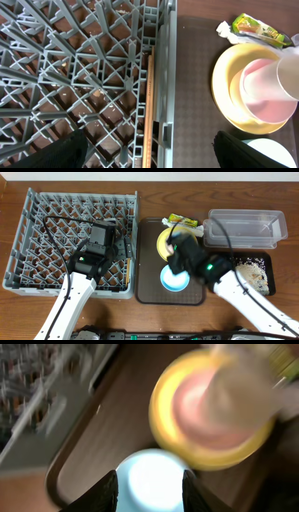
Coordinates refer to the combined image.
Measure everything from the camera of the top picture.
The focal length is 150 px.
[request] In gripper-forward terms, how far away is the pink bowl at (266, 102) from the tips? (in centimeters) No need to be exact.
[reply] 18 cm.
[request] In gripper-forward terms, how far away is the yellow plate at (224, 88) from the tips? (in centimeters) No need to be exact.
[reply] 20 cm.
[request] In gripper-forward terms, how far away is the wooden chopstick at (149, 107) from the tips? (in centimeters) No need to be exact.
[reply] 15 cm.
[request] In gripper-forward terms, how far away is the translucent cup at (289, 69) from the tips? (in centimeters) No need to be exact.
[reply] 15 cm.
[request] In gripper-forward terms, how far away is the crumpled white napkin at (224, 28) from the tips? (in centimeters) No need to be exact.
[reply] 27 cm.
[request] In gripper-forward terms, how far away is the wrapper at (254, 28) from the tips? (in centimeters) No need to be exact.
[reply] 27 cm.
